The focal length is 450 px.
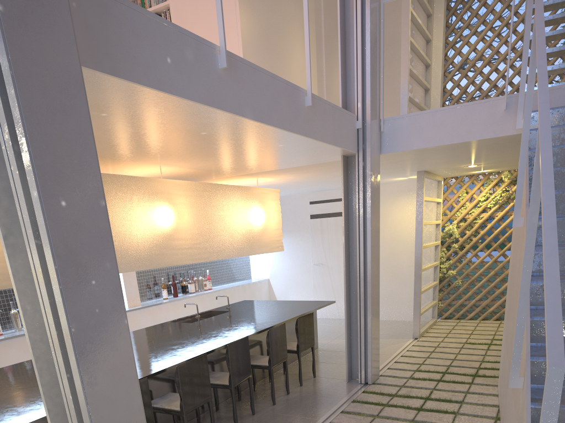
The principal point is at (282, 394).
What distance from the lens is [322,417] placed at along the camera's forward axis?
7.34ft

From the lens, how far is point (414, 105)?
343 cm

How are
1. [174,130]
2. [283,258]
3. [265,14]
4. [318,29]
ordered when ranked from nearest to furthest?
[174,130] → [265,14] → [318,29] → [283,258]

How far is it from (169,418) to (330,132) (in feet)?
4.89

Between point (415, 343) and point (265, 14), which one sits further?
point (415, 343)

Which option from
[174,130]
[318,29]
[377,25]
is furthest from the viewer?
[318,29]

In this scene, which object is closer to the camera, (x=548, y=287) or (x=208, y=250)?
(x=548, y=287)

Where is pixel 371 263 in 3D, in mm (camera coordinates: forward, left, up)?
(2426, -473, 697)

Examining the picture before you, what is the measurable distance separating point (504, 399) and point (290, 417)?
970mm

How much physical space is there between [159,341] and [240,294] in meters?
2.23

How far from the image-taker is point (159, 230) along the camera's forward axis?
225cm

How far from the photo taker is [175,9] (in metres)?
2.62

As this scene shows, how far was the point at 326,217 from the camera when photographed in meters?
4.41

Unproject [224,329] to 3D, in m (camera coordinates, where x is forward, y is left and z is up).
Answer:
(2.62, 0.33, 0.37)

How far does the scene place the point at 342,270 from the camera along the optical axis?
178 inches

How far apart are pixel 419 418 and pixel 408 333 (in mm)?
1869

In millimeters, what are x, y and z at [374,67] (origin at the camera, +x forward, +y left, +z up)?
(2171, -439, 1563)

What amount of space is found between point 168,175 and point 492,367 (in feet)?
7.38

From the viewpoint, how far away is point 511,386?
4.03 feet

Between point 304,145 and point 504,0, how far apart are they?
2.83 meters

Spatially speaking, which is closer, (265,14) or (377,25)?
(377,25)

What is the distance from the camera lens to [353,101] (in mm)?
2276

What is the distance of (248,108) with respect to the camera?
1460 mm
